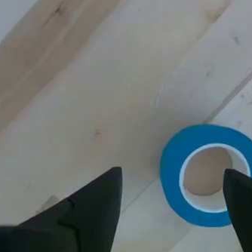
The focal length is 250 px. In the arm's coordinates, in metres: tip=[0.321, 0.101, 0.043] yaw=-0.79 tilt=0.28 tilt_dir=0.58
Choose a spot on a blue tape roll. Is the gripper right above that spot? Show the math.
Blue tape roll: pixel (212, 174)
Spot straight below the gripper: (166, 164)
Gap right in the picture ≈ 0.034 m
Gap up in the picture ≈ -0.013 m
Picture right, in the arm's axes = (cos(yaw), sin(yaw)) = (cos(-0.79), sin(-0.79)) = (0.704, -0.710)
Picture up, in the arm's axes = (-sin(yaw), cos(yaw)) = (0.710, 0.704)
Move = gap right × picture right + gap up × picture up = 0.034 × (0.704, -0.710) + (-0.013) × (0.710, 0.704) = (0.015, -0.033) m
Target = tip + move = (0.321, 0.101) + (0.015, -0.033) = (0.336, 0.068) m
Length of the move = √(0.015² + (-0.033)²) = 0.036 m
Lined up (within 0.02 m)? 0.036 ≥ 0.02, so no
